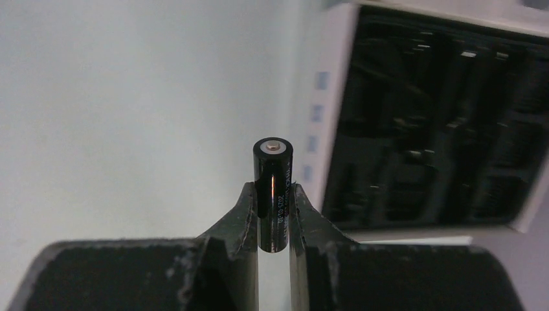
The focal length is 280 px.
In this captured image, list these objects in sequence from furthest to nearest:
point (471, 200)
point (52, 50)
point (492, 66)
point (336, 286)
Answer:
point (471, 200) → point (492, 66) → point (52, 50) → point (336, 286)

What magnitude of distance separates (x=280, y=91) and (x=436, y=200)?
0.20 metres

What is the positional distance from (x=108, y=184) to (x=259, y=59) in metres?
0.19

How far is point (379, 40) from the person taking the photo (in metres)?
0.23

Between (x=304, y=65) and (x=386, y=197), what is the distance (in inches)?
6.13

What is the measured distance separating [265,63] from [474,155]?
0.786 ft

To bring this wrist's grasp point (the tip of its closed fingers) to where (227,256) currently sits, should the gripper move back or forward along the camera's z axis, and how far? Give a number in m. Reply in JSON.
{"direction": "back", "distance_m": 0.105}

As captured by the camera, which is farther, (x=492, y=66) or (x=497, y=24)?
(x=492, y=66)

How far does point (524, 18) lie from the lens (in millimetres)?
238

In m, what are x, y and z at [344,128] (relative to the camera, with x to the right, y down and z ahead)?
(0.059, -0.024, 0.242)

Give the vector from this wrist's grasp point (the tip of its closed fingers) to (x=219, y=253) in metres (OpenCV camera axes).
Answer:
(-0.008, -0.002, -0.107)

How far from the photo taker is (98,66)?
0.23 m

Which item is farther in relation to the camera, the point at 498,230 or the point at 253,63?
the point at 498,230

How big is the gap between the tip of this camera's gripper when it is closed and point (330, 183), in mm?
117

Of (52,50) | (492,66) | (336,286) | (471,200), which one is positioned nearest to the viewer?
(336,286)

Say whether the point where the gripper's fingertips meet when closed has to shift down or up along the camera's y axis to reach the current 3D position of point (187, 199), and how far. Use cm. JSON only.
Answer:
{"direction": "down", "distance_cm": 2.8}

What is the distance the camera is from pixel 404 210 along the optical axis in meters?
0.29

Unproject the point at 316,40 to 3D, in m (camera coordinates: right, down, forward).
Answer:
(0.038, -0.111, 0.266)

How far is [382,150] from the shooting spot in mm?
261

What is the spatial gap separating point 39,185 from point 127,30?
0.16 meters

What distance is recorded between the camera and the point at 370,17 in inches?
8.41

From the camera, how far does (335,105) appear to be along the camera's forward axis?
9.00 inches

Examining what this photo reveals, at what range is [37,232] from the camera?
0.27 m

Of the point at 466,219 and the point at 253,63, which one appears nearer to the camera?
the point at 253,63

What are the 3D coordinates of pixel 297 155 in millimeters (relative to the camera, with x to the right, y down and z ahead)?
(22, -1, 300)

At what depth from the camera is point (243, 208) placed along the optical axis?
10.4cm

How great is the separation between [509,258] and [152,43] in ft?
1.76
